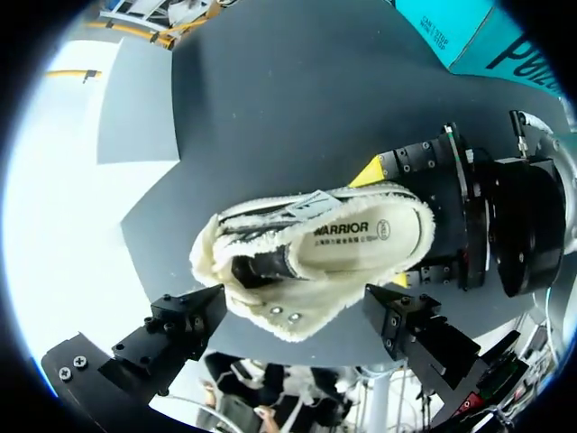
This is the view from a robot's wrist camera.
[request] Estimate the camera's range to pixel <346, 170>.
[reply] I'd estimate 0.179 meters.
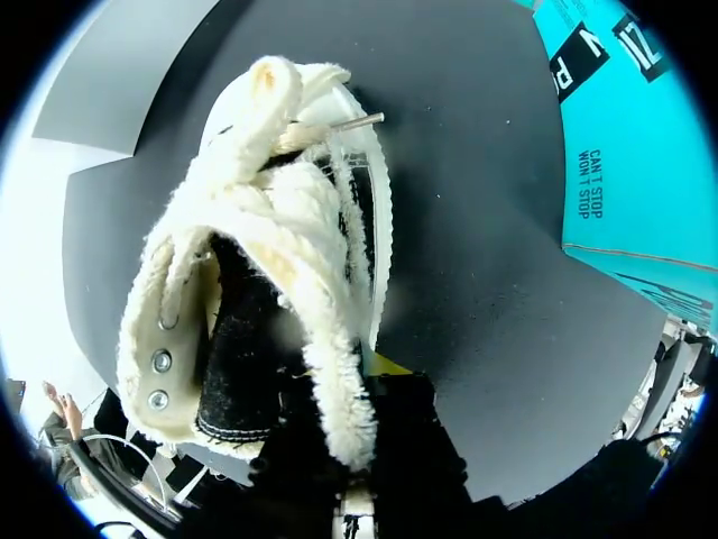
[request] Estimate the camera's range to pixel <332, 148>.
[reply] I'd estimate 0.077 meters.
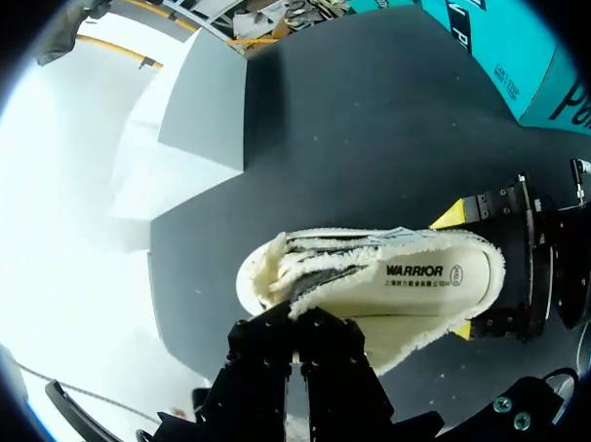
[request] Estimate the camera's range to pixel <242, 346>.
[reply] I'd estimate 0.066 meters.
